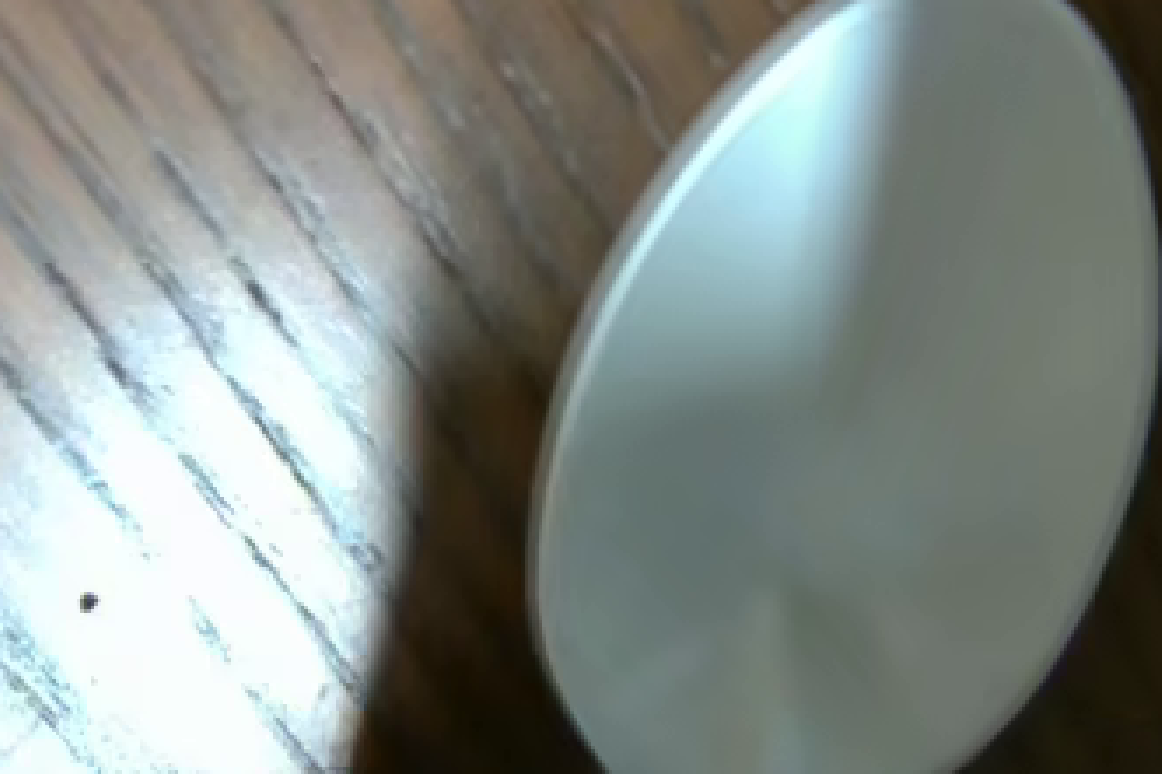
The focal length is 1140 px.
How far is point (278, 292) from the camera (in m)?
0.082
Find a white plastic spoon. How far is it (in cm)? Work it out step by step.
Pixel: (845, 446)
Edge pixels: (551, 432), (1079, 608)
Size in pixels = √((1079 − 551)² + (608 − 432)²) = 557 px
Physical size ≈ 3.9 cm
Depth = focal length × physical size ÷ size in pixels = 1140 × 3.9 ÷ 557 = 8.0 cm
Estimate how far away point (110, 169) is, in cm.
8.0
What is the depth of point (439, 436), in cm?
8.5
